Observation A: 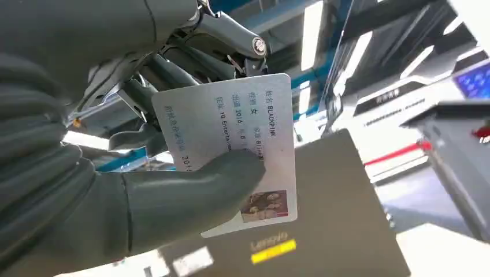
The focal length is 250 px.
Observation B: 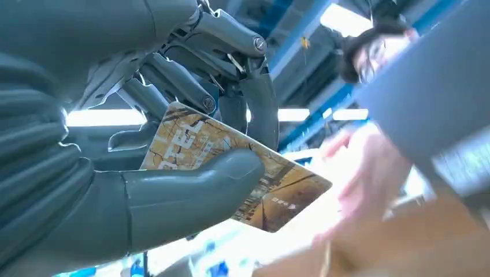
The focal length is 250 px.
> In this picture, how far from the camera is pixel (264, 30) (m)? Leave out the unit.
2.5
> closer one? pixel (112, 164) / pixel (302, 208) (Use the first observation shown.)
pixel (302, 208)
